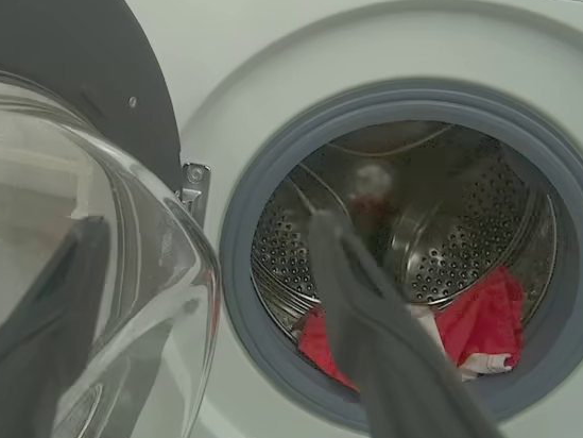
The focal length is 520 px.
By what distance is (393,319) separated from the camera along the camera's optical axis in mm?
80

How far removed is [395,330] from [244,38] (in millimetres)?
397

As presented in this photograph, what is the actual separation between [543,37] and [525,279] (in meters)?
0.257

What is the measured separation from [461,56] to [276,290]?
1.024 feet

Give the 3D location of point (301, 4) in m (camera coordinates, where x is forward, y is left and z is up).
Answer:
(0.423, -0.008, 0.177)

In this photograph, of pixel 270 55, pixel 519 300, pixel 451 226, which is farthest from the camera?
pixel 451 226

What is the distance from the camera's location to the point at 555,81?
445mm

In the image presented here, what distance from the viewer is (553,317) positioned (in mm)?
530

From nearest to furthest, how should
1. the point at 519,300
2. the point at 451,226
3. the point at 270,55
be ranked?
the point at 270,55 < the point at 519,300 < the point at 451,226

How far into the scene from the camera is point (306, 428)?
56.4 cm

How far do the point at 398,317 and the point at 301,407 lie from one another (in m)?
0.510

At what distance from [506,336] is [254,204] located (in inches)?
11.73

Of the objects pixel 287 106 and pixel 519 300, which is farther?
pixel 519 300

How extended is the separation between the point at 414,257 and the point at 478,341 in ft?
0.951

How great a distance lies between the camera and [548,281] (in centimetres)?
54.2

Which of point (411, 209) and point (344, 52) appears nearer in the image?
point (344, 52)

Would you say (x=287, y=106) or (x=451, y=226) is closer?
(x=287, y=106)

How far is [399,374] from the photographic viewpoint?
0.073 m

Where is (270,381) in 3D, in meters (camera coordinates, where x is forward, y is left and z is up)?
(0.550, 0.023, -0.167)

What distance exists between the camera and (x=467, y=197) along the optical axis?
33.00 inches

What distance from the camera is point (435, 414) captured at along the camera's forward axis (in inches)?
2.64

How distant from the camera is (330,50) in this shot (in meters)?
0.448

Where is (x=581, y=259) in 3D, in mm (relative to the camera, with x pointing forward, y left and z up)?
(490, -248, -34)
